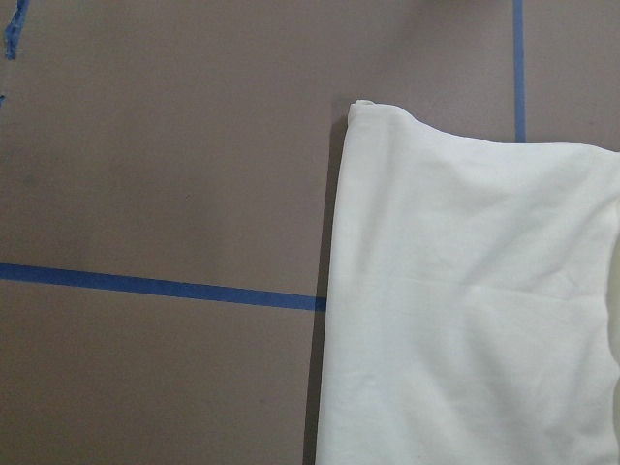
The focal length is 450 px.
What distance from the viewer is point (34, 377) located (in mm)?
272

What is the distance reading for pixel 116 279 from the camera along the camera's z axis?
29.2cm

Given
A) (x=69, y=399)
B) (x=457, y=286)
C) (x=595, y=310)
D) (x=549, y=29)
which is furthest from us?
(x=549, y=29)

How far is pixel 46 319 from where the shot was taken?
279 mm

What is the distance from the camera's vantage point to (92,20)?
0.32m

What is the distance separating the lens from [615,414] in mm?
345

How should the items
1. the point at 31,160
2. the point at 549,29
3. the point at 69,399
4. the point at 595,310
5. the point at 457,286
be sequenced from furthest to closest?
1. the point at 549,29
2. the point at 595,310
3. the point at 457,286
4. the point at 31,160
5. the point at 69,399

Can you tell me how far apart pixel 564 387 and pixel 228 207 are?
0.28 m

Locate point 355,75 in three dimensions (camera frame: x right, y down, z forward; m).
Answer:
(0.036, -0.128, 0.360)

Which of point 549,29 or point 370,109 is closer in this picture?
point 370,109

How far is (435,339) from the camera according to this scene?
32.6 centimetres

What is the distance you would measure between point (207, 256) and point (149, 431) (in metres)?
0.12

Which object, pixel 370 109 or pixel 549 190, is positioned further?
pixel 549 190

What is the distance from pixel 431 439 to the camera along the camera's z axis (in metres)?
0.31

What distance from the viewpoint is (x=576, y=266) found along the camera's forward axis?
365 mm

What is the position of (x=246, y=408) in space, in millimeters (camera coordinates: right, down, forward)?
(-42, 113, 293)

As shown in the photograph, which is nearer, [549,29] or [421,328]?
[421,328]

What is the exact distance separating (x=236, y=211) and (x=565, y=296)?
265 millimetres

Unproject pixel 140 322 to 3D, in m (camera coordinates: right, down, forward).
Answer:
(-0.109, 0.056, 0.290)

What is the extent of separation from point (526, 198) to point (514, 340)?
116 millimetres

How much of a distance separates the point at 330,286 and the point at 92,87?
21.7 centimetres

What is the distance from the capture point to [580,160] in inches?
15.32

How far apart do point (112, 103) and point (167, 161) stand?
0.183 feet
